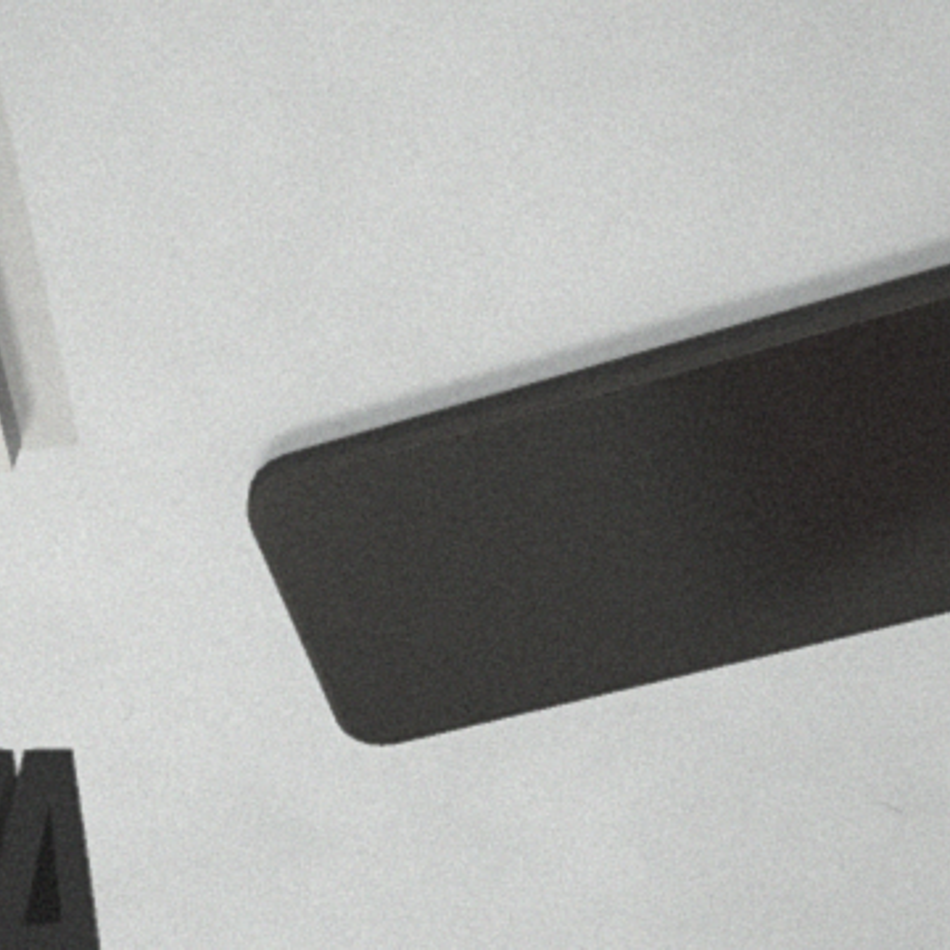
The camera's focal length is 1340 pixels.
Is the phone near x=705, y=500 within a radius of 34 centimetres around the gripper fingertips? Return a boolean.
True
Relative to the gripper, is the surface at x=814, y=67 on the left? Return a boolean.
False
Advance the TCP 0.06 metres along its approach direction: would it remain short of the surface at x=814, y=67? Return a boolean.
True
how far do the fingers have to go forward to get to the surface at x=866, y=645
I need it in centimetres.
10.9 centimetres
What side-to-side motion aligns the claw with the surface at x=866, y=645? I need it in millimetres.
Right 138 millimetres
